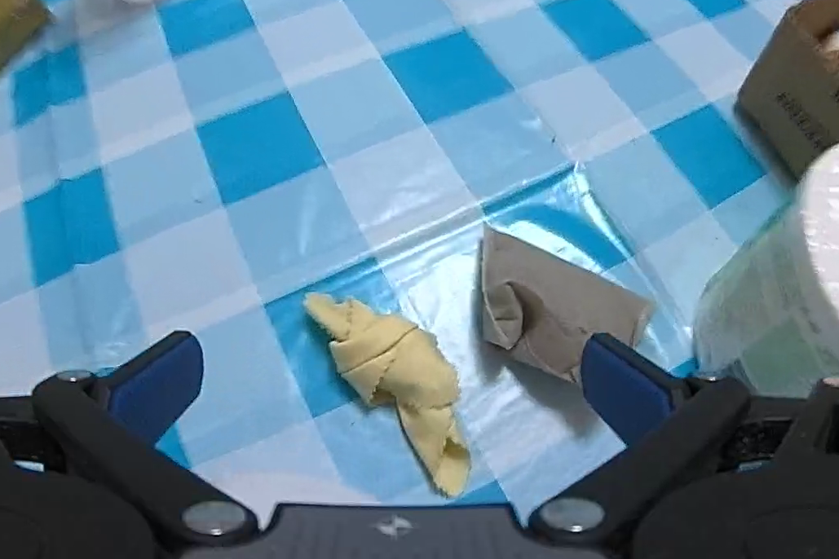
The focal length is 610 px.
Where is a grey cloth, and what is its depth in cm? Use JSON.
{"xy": [541, 317], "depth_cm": 22.8}
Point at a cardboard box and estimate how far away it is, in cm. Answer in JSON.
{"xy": [807, 90], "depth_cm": 25.9}
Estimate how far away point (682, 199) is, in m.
0.288
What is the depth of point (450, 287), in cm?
26.5
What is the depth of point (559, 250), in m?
0.274
